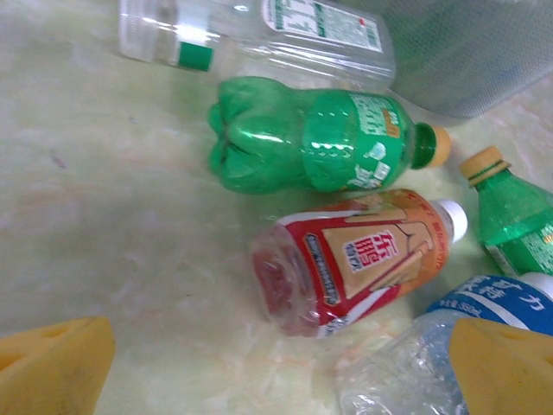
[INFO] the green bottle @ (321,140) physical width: 5.6 cm
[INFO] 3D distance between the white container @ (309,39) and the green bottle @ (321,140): 6.5 cm
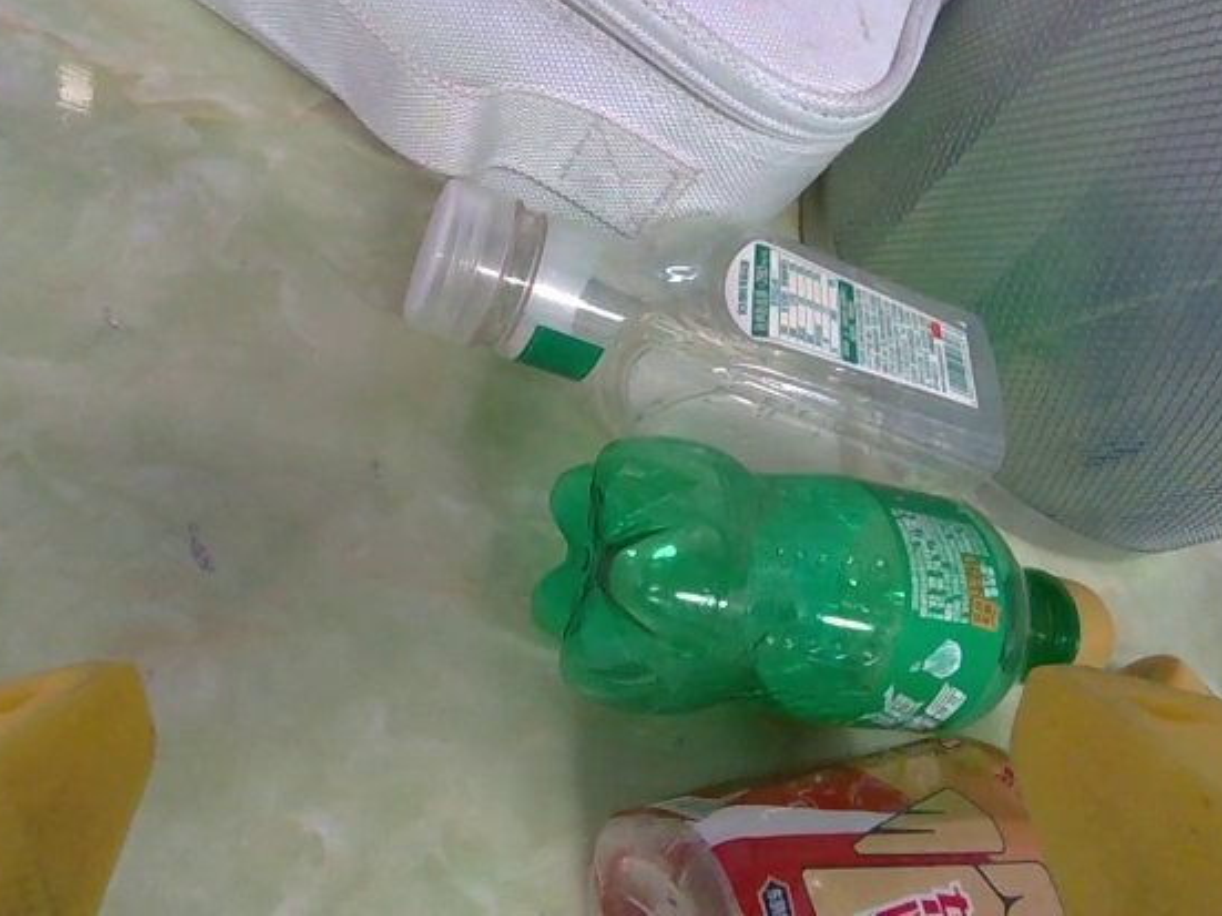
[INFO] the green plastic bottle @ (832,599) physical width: 5.5 cm
